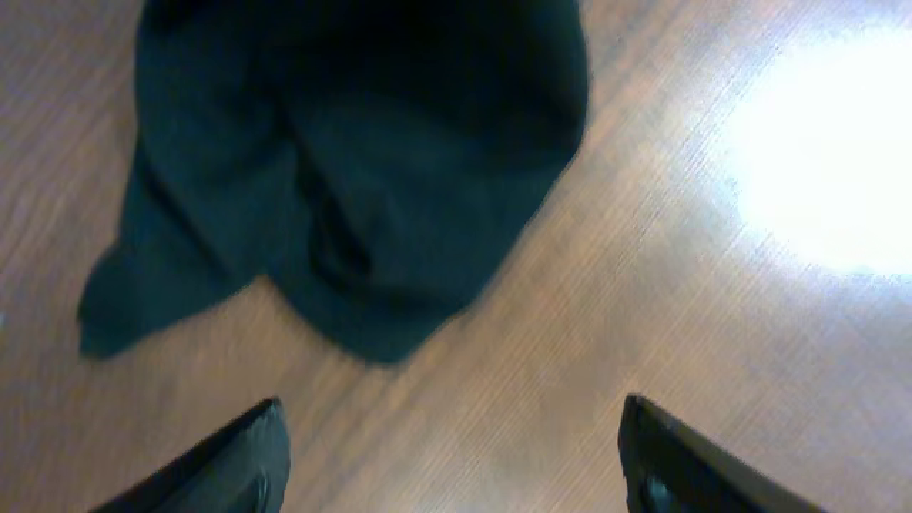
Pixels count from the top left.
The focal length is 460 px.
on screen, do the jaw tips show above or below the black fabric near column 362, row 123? below
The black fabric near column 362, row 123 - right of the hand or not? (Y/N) N
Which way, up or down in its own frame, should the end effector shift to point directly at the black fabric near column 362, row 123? up
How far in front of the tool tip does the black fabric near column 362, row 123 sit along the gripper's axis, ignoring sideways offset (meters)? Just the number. 0.113
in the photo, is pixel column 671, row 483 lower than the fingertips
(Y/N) Y
